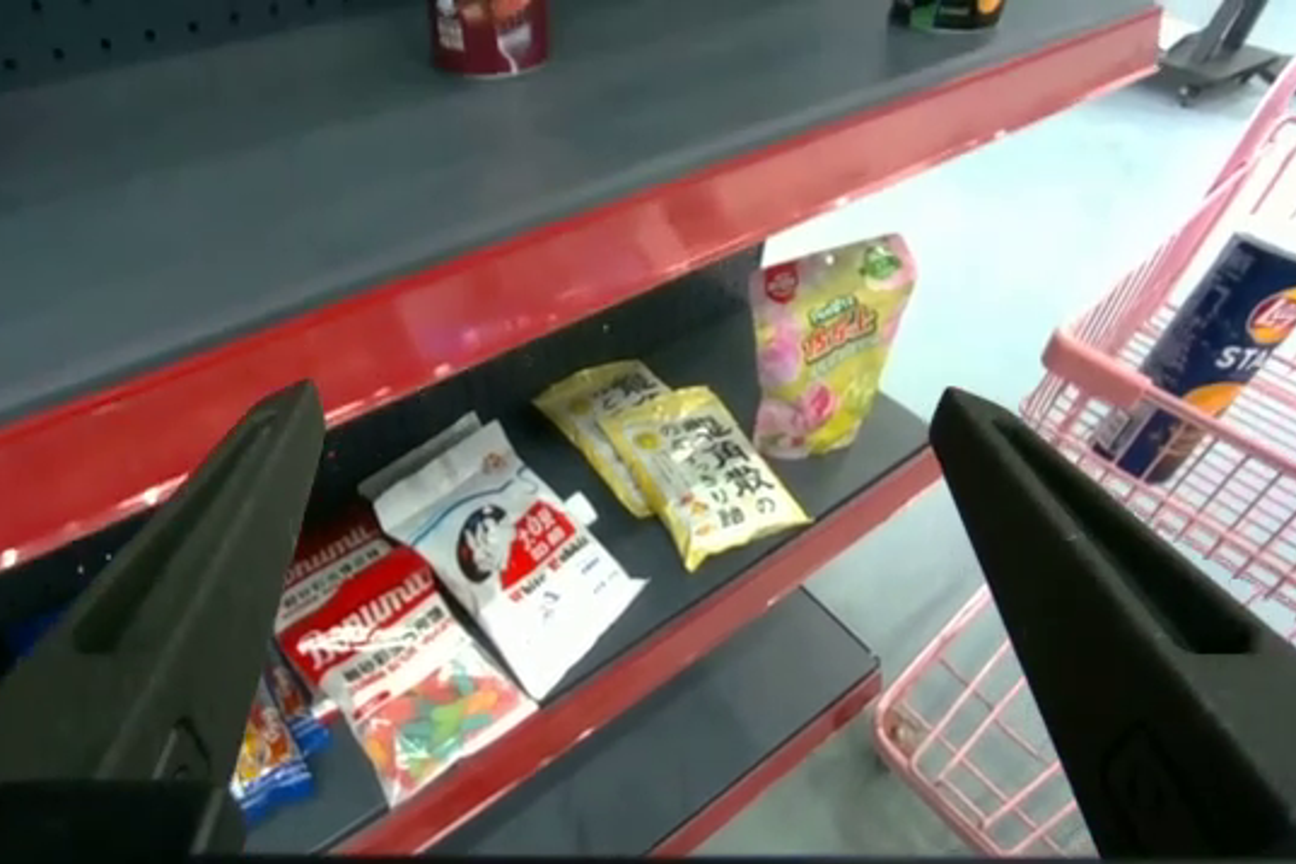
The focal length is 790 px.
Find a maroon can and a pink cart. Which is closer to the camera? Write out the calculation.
Maroon can: pixel (503, 44), depth ≈ 41.2 cm
Pink cart: pixel (973, 749), depth ≈ 107.2 cm
Depths: 41.2 < 107.2
Closer: maroon can
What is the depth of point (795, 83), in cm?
39.7
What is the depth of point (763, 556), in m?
0.693
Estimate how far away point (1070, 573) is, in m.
0.094
